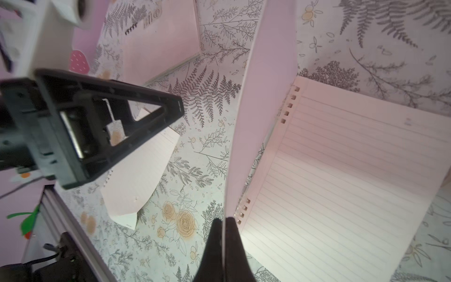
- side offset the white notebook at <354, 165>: right: 14.0 centimeters
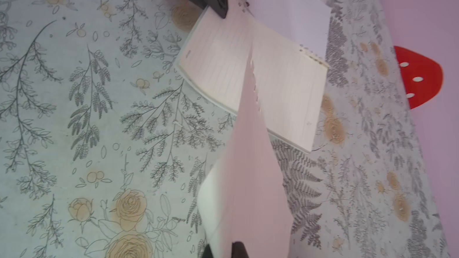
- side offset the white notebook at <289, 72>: right: 10.0 centimeters
